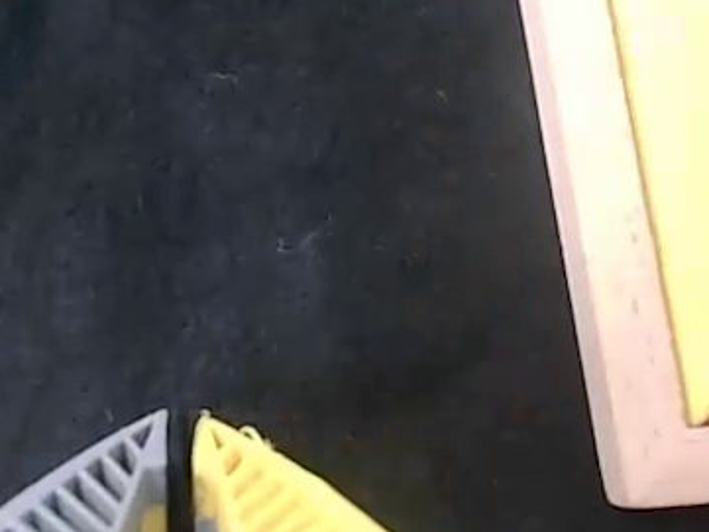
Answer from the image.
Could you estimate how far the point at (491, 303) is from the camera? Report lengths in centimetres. 13.9 cm
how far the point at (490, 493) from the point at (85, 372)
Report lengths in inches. 2.5 in
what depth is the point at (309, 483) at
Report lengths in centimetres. 11.0 cm
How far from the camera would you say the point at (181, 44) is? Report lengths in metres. 0.143 m
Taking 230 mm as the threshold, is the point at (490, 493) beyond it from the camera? no
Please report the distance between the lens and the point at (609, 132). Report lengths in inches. 5.5 in
